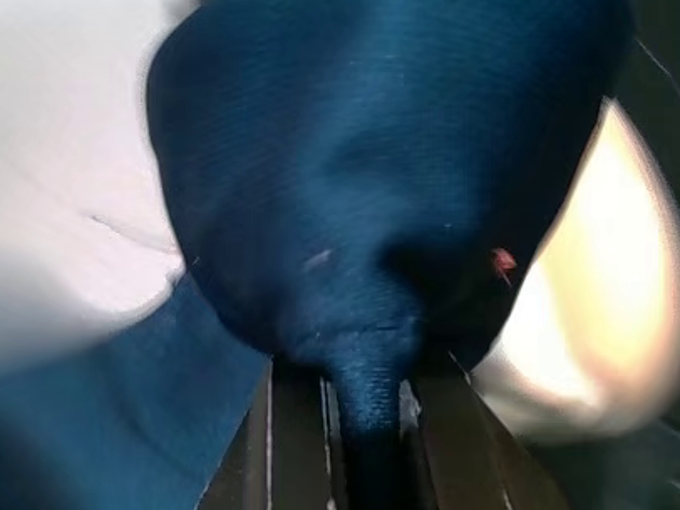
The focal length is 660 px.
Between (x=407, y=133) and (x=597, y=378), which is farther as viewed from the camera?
(x=597, y=378)

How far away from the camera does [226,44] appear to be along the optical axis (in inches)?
4.15

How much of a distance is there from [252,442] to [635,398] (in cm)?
22.0

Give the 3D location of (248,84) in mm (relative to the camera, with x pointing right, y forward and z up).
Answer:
(-15, 105, 27)

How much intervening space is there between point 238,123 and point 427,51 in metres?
0.03

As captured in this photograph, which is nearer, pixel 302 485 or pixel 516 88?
pixel 302 485

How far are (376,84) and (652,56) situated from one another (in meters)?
0.12

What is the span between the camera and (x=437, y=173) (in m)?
0.10

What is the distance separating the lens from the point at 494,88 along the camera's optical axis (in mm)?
101

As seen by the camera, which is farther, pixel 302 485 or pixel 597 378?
pixel 597 378

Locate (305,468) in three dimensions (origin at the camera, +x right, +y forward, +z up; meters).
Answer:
(-0.004, 0.073, -0.024)

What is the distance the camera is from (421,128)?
3.88 inches

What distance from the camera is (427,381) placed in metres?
0.09

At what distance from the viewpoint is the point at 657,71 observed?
0.619 ft

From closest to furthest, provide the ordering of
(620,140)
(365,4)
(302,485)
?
(302,485), (365,4), (620,140)

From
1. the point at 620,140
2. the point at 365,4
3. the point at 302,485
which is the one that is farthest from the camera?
the point at 620,140

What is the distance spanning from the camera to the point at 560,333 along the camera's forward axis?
0.26 meters

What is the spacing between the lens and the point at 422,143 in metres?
0.10

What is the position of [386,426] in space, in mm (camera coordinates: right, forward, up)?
(6, 84, -22)

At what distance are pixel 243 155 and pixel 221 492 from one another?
5.5cm

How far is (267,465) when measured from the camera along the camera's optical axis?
0.07 m

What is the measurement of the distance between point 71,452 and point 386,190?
207mm
